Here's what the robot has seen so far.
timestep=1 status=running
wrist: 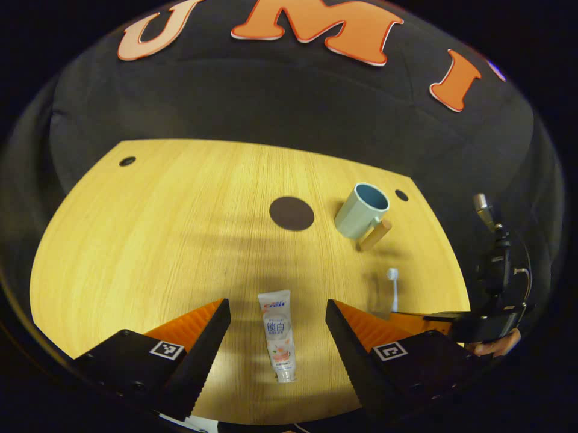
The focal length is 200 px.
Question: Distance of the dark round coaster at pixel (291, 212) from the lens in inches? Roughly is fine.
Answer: 17

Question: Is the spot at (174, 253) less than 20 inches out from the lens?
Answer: Yes

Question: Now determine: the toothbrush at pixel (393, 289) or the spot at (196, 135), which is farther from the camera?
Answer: spot at (196, 135)

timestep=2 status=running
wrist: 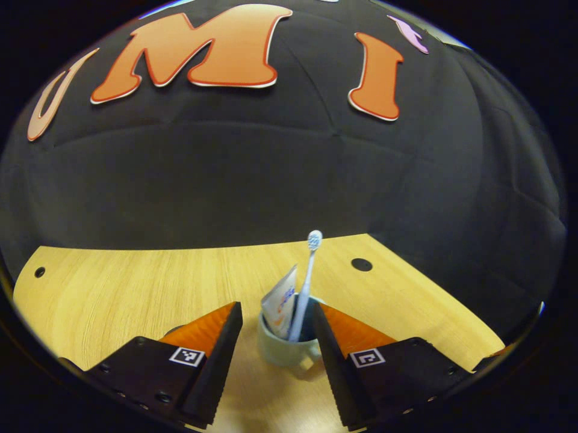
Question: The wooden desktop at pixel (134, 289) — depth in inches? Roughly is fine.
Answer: 11

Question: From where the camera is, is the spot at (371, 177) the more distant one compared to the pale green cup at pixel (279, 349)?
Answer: Yes

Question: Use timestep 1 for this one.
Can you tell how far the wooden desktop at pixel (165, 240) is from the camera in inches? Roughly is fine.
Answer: 12

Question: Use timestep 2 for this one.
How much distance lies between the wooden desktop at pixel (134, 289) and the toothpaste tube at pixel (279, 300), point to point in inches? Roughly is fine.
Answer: 13

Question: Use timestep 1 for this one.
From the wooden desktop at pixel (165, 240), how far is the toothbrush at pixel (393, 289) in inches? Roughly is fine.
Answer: 19

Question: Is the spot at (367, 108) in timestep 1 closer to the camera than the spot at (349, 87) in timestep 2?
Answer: No

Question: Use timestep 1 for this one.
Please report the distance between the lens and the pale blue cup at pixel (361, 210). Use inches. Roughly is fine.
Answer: 14

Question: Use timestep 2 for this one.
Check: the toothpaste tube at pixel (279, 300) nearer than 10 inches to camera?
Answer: Yes

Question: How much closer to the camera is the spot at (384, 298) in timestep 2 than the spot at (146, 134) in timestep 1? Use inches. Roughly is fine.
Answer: 6

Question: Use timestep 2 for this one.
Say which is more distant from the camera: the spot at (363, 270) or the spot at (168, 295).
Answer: spot at (363, 270)

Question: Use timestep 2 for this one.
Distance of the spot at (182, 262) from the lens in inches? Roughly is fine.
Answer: 15

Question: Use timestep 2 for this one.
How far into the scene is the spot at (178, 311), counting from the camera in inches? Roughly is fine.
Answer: 10

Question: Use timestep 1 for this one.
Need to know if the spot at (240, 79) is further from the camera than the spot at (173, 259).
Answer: Yes

